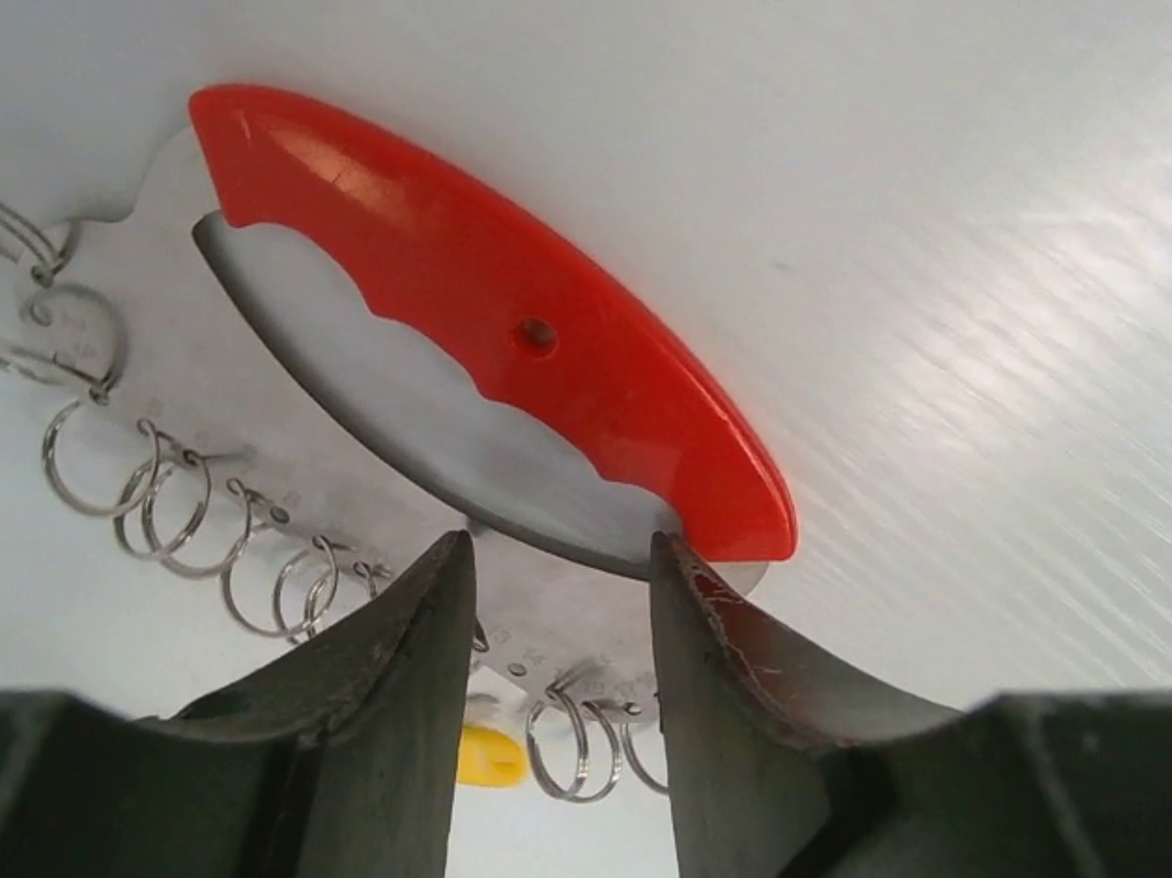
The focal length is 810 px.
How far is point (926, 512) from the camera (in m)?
0.135
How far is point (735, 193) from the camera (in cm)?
11.1
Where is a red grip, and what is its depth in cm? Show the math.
Position in the image: (462, 269)
Edge pixels: (198, 92), (793, 509)
Apparent size = √((793 - 198)² + (509 - 92)²) = 727 px
Actual size ≈ 11.2 cm
Distance from the camera = focal length · actual size / apparent size = 810 · 11.2 / 727 = 12.5 cm
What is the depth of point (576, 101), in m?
0.108
